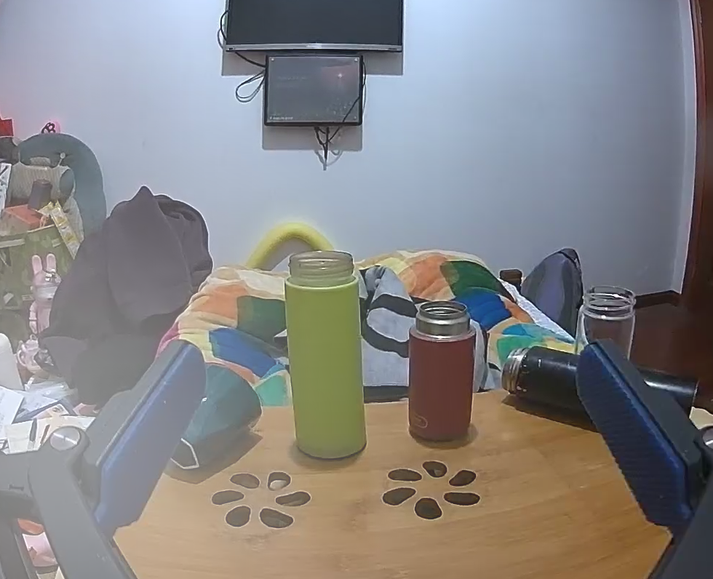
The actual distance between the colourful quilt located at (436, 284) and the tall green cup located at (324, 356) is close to 0.758 meters.
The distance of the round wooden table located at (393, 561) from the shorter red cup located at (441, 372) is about 0.177 meters.
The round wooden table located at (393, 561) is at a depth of 0.264 meters.
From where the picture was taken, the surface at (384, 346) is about 0.669 meters away.
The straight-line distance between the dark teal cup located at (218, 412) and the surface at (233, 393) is 0.025 meters.
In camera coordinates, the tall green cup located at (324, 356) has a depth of 0.368 meters.
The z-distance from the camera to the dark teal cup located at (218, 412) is 0.370 meters.
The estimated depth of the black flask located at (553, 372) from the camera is 0.424 meters.
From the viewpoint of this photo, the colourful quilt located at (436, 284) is 1.089 meters away.
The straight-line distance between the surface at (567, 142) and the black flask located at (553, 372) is 1.879 meters.
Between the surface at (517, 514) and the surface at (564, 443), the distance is 0.116 meters.
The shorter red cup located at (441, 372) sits 0.389 meters from the camera.
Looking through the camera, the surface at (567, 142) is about 1.919 meters away.
